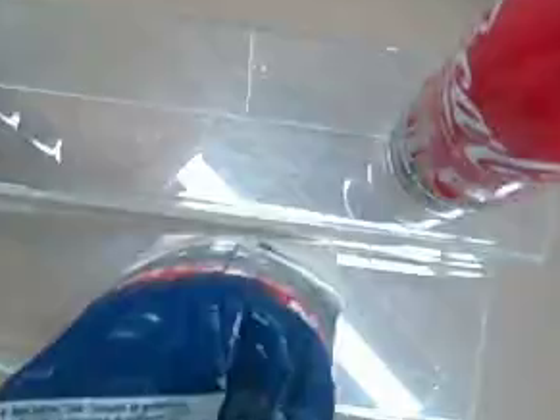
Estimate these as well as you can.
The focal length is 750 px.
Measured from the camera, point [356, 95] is 29 cm away.
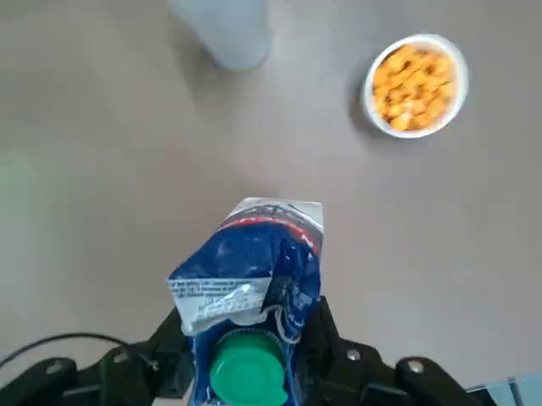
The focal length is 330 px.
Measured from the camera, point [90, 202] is 50 cm away.
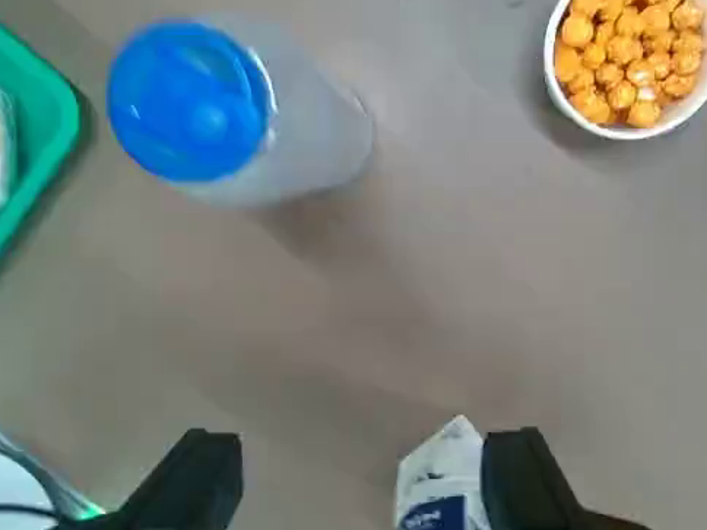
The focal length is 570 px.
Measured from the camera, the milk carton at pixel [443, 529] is 35 cm away.
